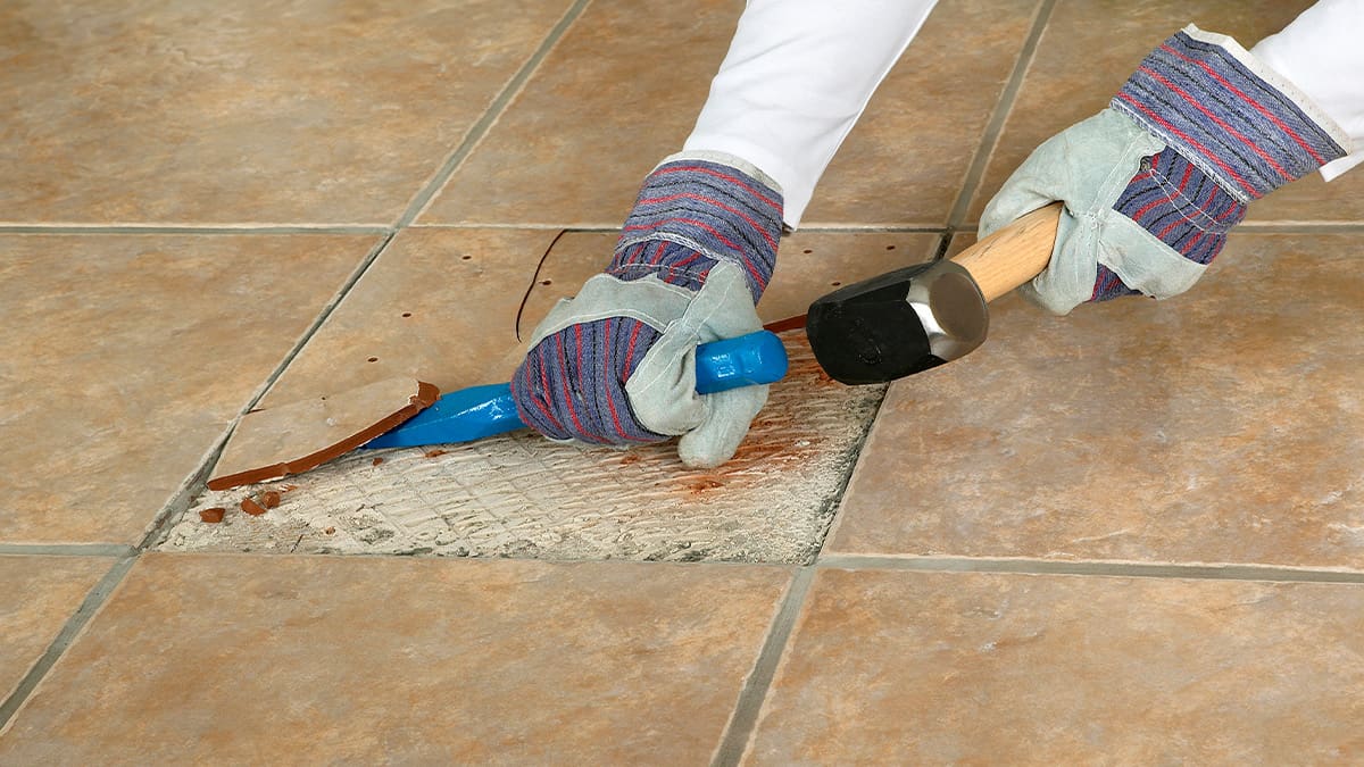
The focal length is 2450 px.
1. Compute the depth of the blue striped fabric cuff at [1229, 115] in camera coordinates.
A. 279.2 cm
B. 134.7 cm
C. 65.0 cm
B.
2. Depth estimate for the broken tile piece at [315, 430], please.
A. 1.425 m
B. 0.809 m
A.
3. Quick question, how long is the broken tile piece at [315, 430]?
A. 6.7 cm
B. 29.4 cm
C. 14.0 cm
C.
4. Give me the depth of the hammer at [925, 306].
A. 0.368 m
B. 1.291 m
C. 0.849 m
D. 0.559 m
B.
